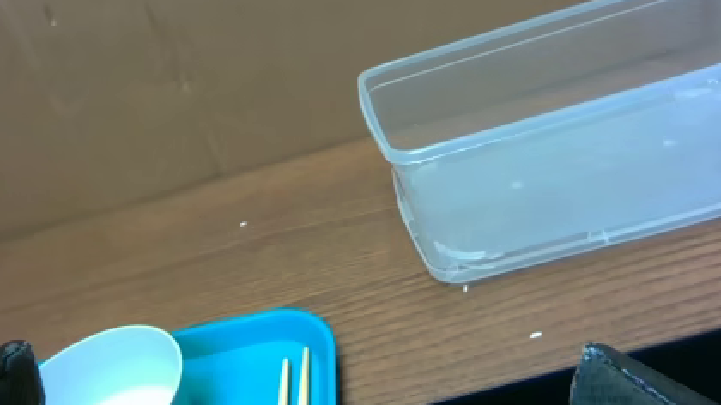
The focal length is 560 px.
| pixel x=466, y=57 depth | 48.0 centimeters |
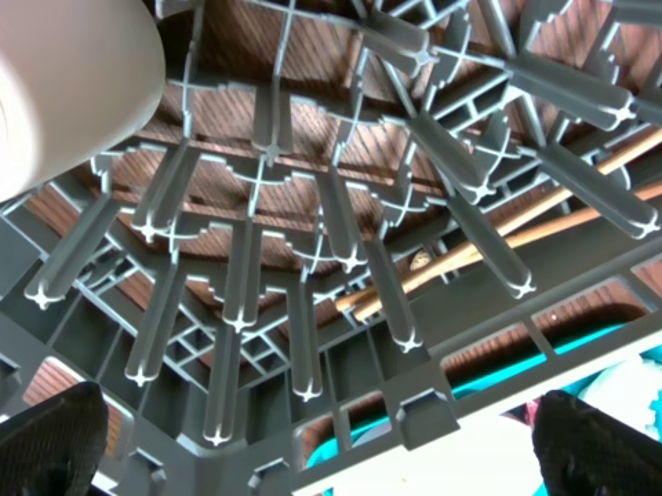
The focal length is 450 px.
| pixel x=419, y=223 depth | 26.7 centimeters |
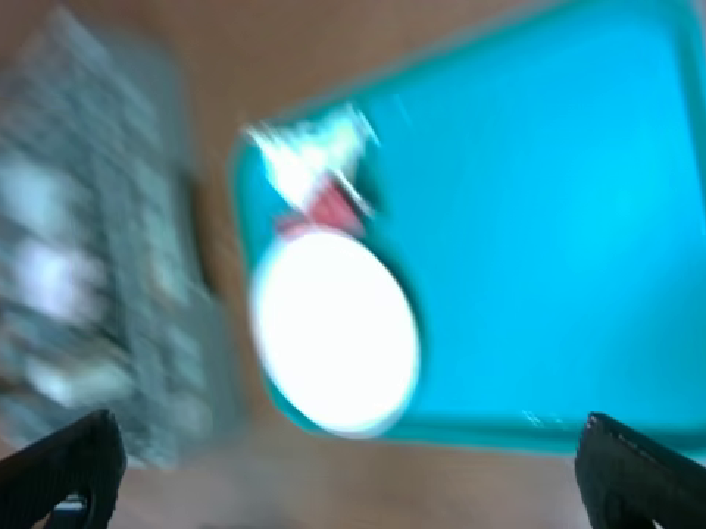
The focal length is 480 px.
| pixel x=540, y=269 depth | 35.5 centimeters |
